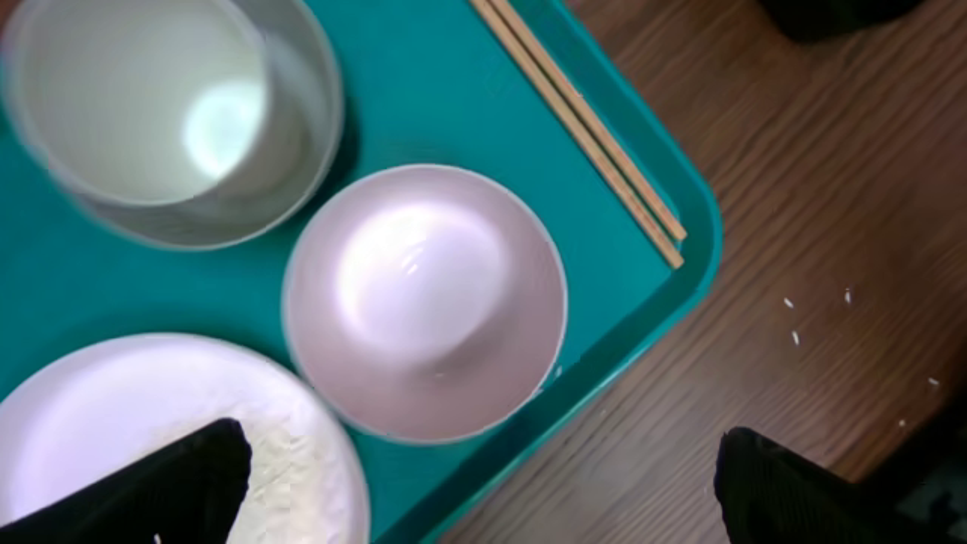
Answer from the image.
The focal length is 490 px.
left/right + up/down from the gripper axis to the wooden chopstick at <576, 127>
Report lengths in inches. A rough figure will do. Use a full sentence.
It's 2 inches to the right and 1 inch up in the gripper's frame.
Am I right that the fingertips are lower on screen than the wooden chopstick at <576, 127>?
Yes.
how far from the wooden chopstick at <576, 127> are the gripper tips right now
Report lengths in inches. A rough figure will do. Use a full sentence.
The Euclidean distance from the gripper fingertips to the wooden chopstick at <576, 127> is 8 inches.
